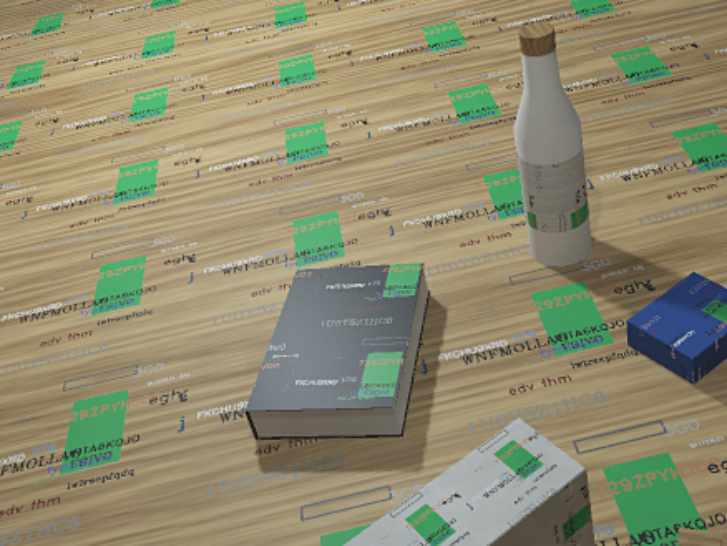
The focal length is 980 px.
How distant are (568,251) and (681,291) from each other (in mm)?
127

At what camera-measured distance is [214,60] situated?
58.35 inches

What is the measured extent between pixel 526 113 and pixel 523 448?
13.17 inches

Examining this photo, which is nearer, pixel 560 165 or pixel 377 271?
pixel 560 165

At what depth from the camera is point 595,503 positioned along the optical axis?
710 millimetres

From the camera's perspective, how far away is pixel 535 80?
82.8 cm

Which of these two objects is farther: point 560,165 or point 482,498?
point 560,165

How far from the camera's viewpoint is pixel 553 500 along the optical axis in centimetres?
60.1

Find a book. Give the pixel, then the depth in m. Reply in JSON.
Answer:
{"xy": [342, 354], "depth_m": 0.842}

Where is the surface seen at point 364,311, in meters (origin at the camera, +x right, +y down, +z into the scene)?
(0.001, 0.034, 0.882)

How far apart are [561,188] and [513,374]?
6.91 inches

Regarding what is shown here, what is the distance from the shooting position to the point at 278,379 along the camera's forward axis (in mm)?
835

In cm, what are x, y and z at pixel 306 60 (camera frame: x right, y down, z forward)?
(-8.3, -30.8, 141.7)

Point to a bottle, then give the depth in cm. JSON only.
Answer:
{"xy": [550, 156], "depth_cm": 85.5}

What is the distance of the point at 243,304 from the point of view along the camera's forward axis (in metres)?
0.985

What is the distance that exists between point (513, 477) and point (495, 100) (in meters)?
0.691

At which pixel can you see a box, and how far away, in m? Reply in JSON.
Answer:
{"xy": [694, 327], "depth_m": 0.786}

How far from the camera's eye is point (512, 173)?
107.2 cm

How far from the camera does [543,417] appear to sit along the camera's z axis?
785mm
